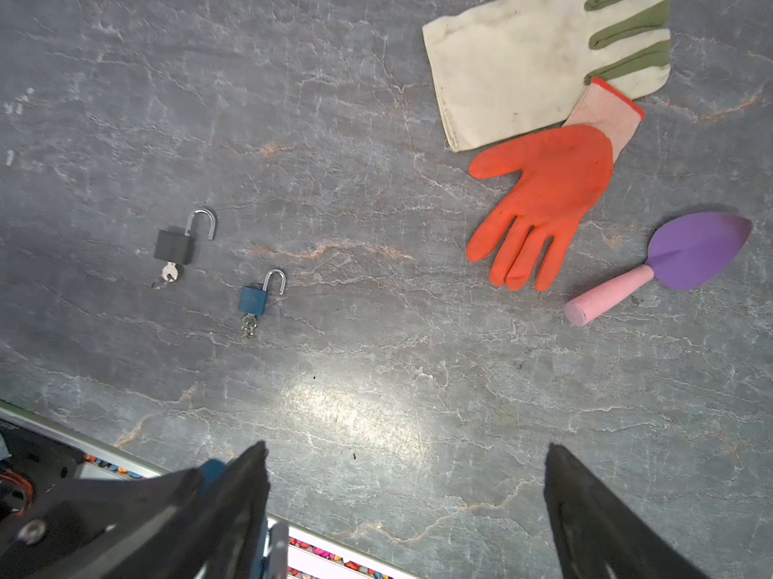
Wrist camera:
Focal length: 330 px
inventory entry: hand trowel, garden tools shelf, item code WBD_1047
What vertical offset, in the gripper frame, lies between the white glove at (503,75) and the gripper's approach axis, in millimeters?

Moving 112 mm up aligns it.

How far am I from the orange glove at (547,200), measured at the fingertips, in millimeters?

Distance is 303 mm.

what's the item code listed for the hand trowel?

it's WBD_1047

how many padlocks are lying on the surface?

there are two padlocks.

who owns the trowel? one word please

unknown

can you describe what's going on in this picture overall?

a few items are spread out on a grey, marbled surface, including work gloves, a small hand trowel and some open padlocks with keys. dark gripper fingers reach in from the bottom edge, and there's a bit of equipment in the lower left corner.

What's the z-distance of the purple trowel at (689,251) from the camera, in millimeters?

Close to 344 mm.

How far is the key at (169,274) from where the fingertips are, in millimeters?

The key at (169,274) is 354 mm away.

